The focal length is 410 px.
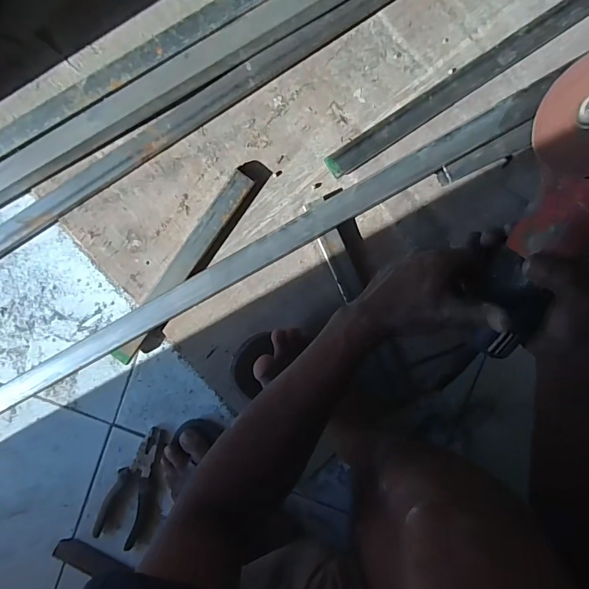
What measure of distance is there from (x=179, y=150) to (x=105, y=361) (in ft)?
1.13

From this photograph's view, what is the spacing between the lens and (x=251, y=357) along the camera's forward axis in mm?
547

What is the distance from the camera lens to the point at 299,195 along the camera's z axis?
59.8 cm

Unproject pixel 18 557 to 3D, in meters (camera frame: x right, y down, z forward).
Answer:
(-0.460, 0.437, 0.676)

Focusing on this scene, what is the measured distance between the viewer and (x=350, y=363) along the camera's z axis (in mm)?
377

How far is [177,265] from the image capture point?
0.60 metres

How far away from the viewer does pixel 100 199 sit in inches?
24.17

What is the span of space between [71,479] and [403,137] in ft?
2.45

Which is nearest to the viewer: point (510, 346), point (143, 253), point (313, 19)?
point (510, 346)

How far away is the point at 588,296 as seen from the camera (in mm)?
346

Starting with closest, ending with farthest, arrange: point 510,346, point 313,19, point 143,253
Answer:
point 510,346, point 313,19, point 143,253

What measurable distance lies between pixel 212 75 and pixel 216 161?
0.366 feet

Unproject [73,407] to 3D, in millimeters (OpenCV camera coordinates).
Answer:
(-355, 182, 651)

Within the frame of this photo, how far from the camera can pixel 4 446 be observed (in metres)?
0.67

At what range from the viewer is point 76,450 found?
66.2 centimetres

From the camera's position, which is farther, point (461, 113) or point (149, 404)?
point (149, 404)

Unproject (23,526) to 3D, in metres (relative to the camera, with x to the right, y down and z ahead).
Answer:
(-0.452, 0.386, 0.677)

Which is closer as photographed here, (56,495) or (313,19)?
(313,19)

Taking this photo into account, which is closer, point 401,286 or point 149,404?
point 401,286

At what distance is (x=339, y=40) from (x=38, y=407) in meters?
0.73

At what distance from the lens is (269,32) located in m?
0.53

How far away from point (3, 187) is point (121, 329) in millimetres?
286

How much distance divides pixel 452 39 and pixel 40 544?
1.01 m
